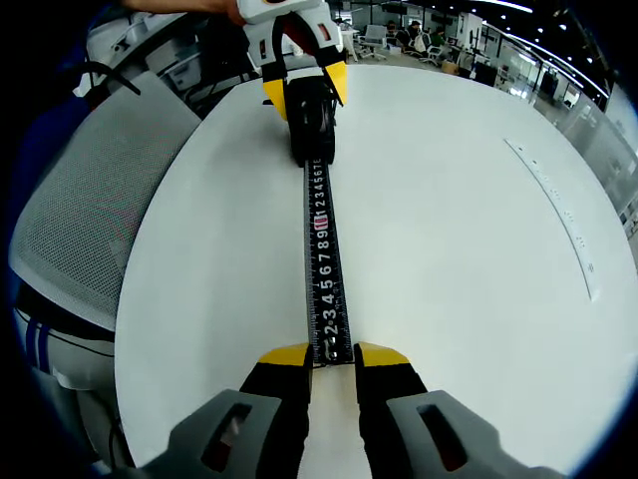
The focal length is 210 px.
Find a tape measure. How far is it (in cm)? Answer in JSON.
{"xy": [331, 341], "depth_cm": 11.4}
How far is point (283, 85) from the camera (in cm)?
16.4
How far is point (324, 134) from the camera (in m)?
0.180
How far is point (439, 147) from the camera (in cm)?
21.9
